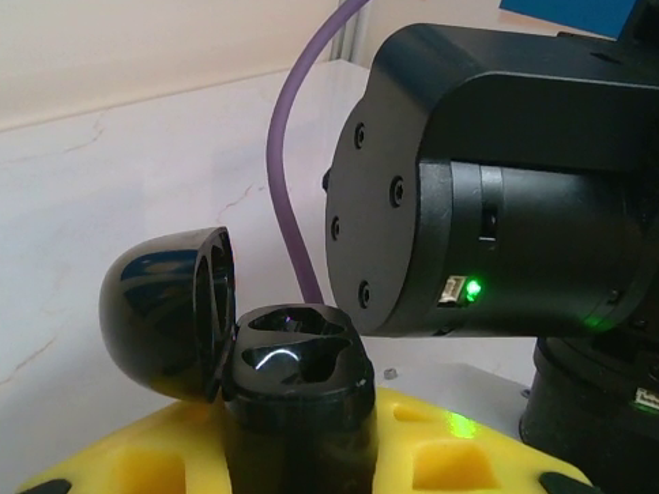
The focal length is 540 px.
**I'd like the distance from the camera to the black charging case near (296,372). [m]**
0.073 m

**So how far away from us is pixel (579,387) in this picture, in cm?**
15.6 cm

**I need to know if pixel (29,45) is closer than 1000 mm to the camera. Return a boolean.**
True

